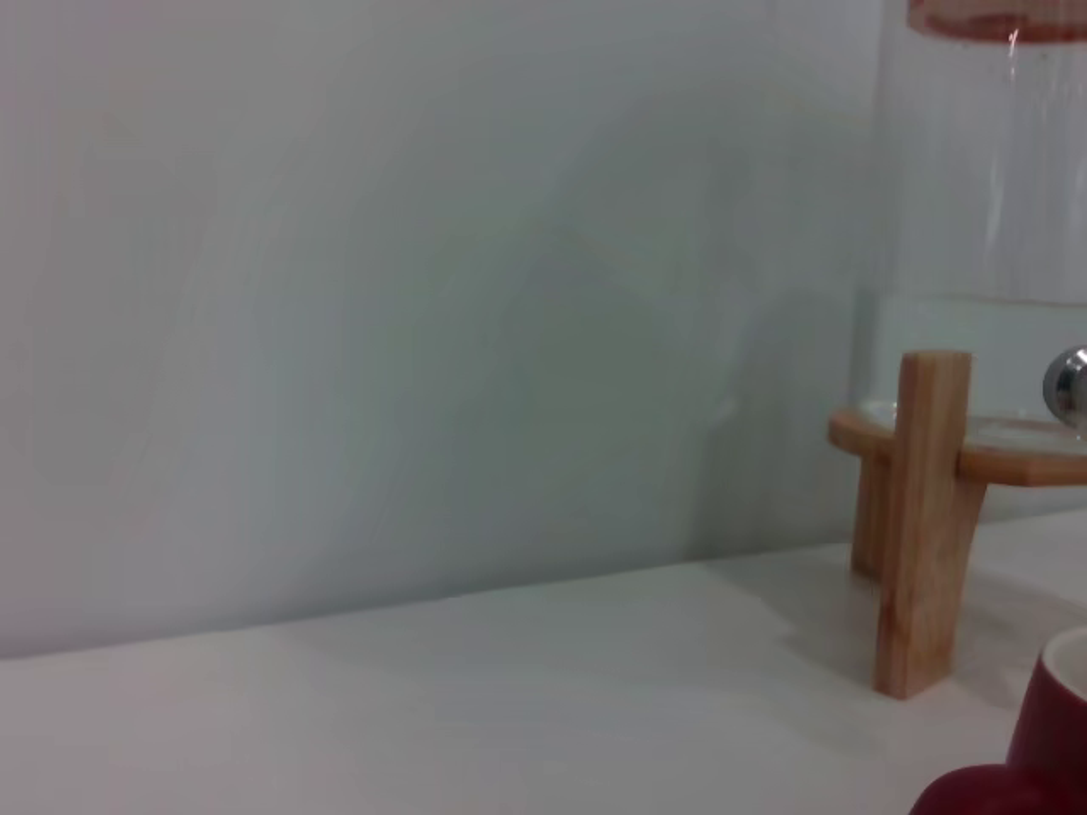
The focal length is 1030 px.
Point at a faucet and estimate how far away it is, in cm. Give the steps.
Location: (1070, 387)
Endpoints: (1064, 352), (1064, 423)
Size in the image = 423 − 352 = 71 px
True size ≈ 2.8 cm
Depth = focal length × true size ÷ size in the image = 1030 × 2.8 ÷ 71 = 40.6 cm
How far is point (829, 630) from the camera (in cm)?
49.6
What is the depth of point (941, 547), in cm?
42.5
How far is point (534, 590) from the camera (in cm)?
53.3
